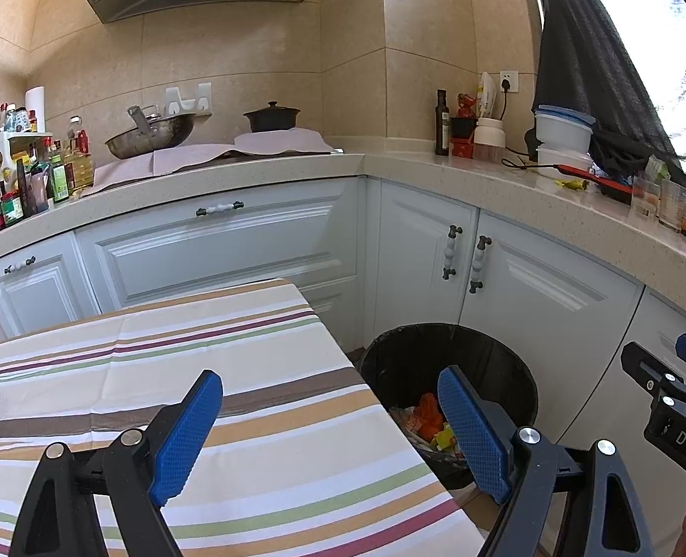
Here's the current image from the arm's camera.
how far away is the spot at column 108, row 256 from the camera in this shot
Report lengths in millimetres. A rough figure will do. Don't use digits.
=> Five hundred eighty-seven millimetres
From where this photo was taken, how far away is the spot at column 143, row 385? Report lengths in millimetres. A rough figure will do. Don't use digits.
=> Two hundred seventy-two millimetres
Quick check: how far is the spot at column 517, row 268 from the spot at column 143, row 385? Report lengths in millimetres. A rough figure will do. Don't use digits.
=> Five hundred eighty-one millimetres
